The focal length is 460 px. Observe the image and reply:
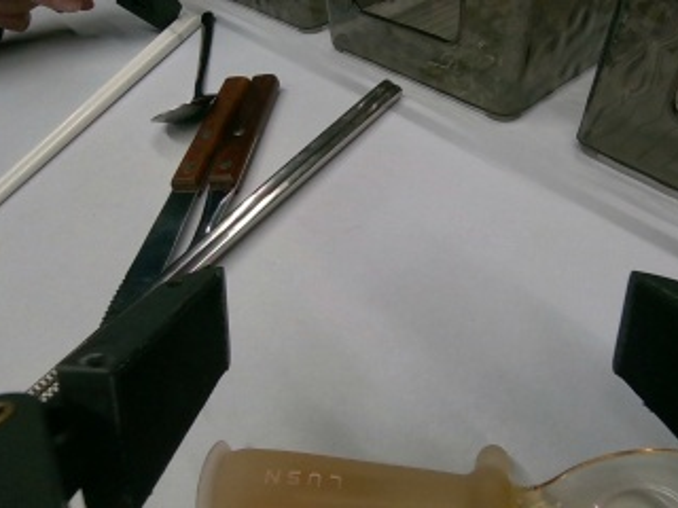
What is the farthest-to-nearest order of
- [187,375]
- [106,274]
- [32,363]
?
[106,274], [32,363], [187,375]

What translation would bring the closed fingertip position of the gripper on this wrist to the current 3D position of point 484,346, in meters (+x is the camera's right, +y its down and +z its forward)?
(0.031, 0.024, 0.038)

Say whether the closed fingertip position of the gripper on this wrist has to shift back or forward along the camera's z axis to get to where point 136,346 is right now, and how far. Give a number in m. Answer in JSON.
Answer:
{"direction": "back", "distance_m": 0.048}

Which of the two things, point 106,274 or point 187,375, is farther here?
point 106,274

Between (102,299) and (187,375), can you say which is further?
(102,299)

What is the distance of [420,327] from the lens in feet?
0.52

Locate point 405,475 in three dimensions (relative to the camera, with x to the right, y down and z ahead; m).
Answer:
(0.017, 0.056, 0.115)

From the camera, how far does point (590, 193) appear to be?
18.9 cm

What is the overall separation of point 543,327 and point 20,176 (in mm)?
271

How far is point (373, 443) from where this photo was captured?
13.5 centimetres

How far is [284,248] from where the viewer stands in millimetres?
194

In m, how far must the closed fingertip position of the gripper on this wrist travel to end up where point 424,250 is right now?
0.07

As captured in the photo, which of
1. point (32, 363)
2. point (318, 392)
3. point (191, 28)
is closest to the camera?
point (318, 392)

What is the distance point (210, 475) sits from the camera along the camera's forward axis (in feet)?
0.42

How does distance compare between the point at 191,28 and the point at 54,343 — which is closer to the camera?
the point at 54,343

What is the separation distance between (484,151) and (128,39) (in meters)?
0.31

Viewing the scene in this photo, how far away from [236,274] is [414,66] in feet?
0.52

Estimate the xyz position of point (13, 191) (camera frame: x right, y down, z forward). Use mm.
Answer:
(-169, -33, 253)

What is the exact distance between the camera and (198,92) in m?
0.30

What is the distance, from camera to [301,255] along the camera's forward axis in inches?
7.49

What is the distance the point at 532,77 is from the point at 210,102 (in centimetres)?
17.6

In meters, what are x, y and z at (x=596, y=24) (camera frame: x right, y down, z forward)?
(0.137, -0.122, 0.233)

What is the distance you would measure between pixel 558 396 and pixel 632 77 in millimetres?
129

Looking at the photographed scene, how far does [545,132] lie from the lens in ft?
0.72

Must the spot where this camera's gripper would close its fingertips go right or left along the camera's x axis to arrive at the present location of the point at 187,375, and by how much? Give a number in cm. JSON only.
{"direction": "left", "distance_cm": 4.2}

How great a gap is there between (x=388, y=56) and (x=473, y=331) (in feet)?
0.61

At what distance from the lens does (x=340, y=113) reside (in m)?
0.26
